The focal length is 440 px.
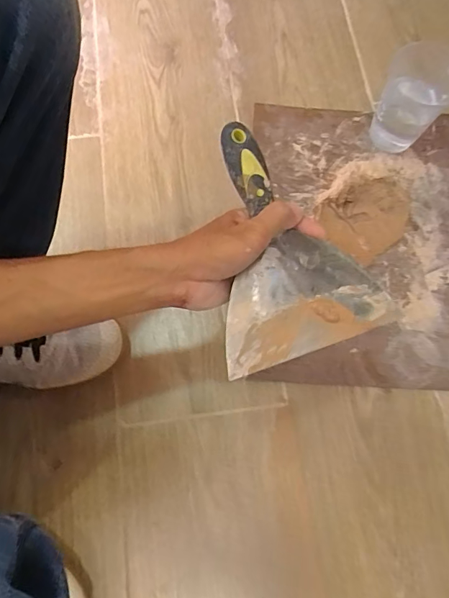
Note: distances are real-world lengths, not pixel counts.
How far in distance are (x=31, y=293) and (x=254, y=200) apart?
189mm

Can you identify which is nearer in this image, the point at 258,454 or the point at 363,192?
the point at 258,454

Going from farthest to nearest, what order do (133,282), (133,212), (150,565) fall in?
1. (133,212)
2. (150,565)
3. (133,282)

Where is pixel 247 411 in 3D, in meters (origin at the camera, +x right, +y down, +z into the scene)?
(0.027, 0.134, 0.541)

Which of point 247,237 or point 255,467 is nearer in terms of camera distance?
point 247,237

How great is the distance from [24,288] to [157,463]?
0.301 meters

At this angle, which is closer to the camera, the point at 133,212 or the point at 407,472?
the point at 407,472

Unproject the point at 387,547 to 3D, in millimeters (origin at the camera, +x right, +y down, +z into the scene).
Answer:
(179, 273, 510)

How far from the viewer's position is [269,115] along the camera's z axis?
651 mm

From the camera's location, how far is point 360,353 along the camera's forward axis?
56.1cm

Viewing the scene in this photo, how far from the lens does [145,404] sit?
539 millimetres

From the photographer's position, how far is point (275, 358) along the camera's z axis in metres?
0.342

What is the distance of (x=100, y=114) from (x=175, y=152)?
129mm

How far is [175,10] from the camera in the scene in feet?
2.304

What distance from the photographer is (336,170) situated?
0.633 meters

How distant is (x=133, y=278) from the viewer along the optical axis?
32.1 cm

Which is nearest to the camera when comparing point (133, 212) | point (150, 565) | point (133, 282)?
point (133, 282)

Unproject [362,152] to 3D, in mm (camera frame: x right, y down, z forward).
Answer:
(203, -217, 646)

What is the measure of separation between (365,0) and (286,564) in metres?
0.851

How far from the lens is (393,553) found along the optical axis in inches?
20.04

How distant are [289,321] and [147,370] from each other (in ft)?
0.845

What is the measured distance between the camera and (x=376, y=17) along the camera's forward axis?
0.735 meters

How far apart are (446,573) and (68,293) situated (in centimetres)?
50.2
